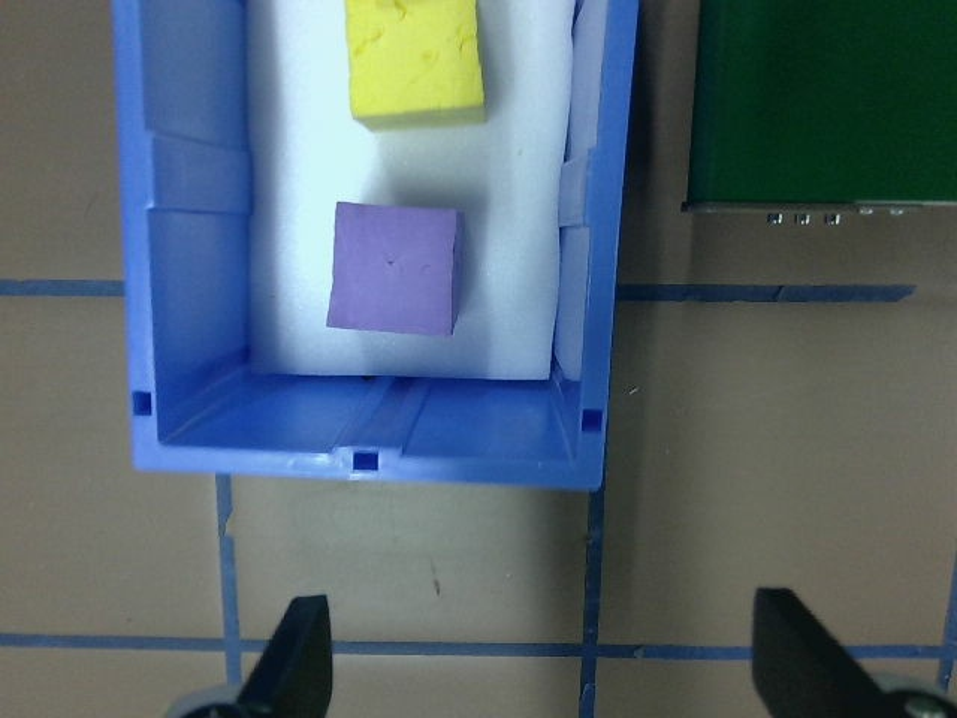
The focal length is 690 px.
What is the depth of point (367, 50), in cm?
29.3
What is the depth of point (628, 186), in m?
0.387
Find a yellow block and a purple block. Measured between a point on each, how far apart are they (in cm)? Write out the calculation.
Yellow block: at (416, 59), depth ≈ 29.4 cm
Purple block: at (392, 271), depth ≈ 31.1 cm
Difference in the image plane ≈ 8.9 cm
Depth difference = 31.1 - 29.4 = 1.7 cm
Straight-line distance = √(difference in the image plane² + depth difference²) = √(8.9² + 1.7²) = 9.1 cm
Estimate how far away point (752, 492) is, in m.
0.426
